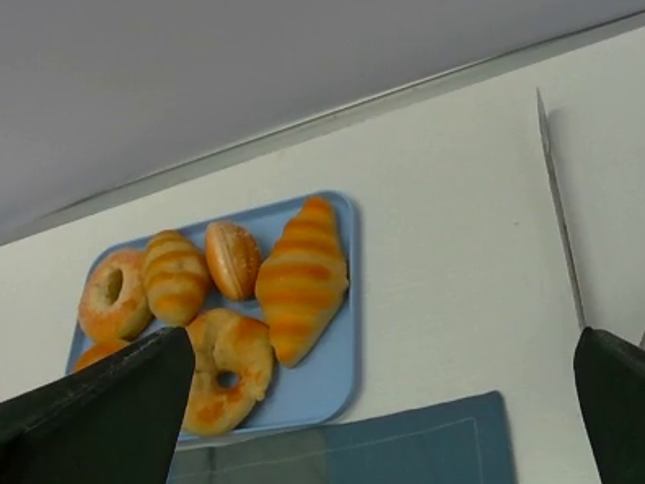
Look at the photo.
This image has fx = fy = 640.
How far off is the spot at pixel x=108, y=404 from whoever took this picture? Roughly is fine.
0.11m
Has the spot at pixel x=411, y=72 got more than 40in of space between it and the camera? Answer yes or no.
no
